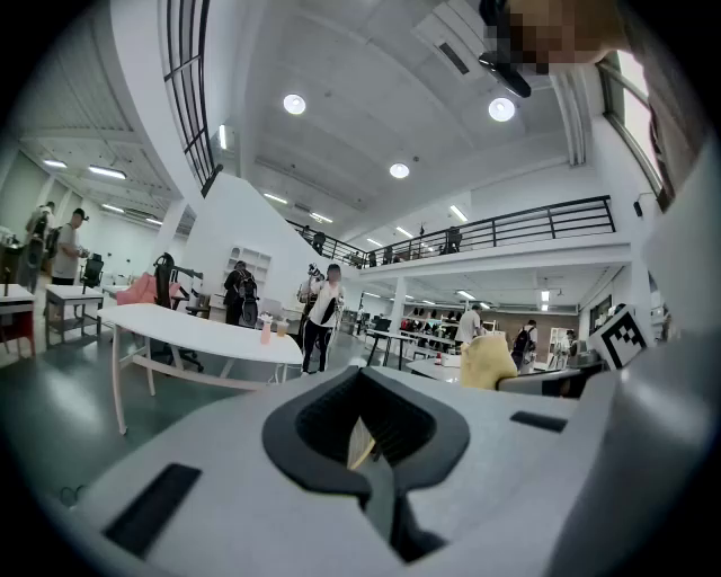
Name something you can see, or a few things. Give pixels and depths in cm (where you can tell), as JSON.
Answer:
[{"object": "long white table", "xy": [192, 333]}, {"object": "standing person", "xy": [322, 321]}, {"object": "railed balcony", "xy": [506, 231], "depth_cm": 326.0}]

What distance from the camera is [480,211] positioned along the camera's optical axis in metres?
4.09

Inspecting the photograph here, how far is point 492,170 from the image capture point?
3.49 m

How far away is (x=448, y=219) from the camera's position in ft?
16.91

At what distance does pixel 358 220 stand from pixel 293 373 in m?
6.56

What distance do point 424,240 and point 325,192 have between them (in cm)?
429.5

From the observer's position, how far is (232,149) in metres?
3.36

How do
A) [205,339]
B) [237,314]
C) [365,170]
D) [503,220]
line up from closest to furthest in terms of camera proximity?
1. [205,339]
2. [237,314]
3. [503,220]
4. [365,170]

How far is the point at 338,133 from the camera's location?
13.005ft

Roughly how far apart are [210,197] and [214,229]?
78.1 cm

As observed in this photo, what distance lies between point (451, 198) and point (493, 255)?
253.2 cm

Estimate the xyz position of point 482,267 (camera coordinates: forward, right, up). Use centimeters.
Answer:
(346.1, 288.4, 39.9)

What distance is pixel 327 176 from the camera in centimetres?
564.0

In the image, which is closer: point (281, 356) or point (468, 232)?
point (281, 356)

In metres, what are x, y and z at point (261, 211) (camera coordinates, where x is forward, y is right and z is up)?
(3.708, -2.433, 1.834)

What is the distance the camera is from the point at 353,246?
7.92 m

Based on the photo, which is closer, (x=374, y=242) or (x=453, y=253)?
(x=453, y=253)

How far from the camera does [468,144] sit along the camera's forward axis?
341.1cm
